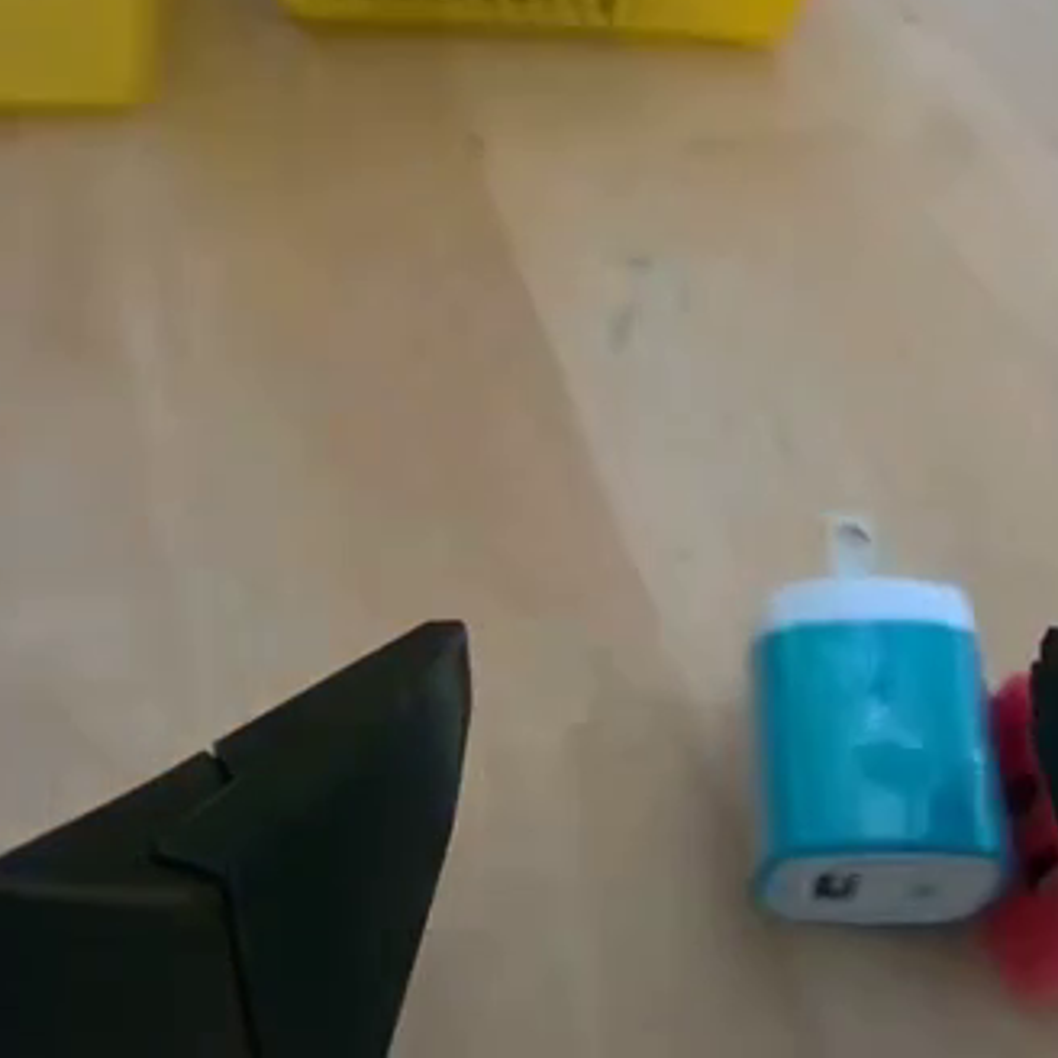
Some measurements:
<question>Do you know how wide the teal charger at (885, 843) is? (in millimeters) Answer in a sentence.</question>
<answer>The true width of the teal charger at (885, 843) is 27 millimeters.</answer>
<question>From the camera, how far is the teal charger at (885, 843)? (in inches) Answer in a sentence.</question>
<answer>The teal charger at (885, 843) lies at roughly 4.4 inches from the camera.</answer>
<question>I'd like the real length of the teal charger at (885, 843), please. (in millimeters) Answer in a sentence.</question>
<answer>Based on the photo, the length of the teal charger at (885, 843) is estimated at 41 millimeters.</answer>
